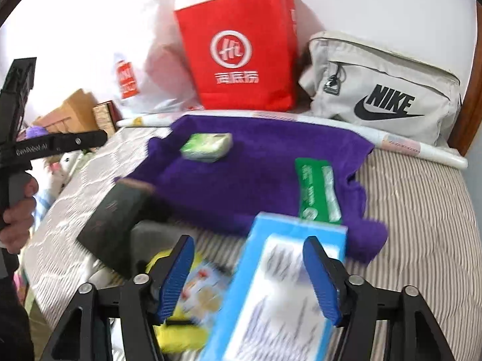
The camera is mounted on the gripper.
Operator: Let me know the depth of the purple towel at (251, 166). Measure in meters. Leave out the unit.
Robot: 0.32
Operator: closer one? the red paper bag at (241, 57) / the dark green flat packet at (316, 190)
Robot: dark green flat packet
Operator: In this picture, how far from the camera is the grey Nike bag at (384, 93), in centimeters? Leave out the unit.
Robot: 27
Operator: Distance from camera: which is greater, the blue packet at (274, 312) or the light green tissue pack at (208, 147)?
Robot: light green tissue pack
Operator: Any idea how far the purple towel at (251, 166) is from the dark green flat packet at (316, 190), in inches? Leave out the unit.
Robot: 4
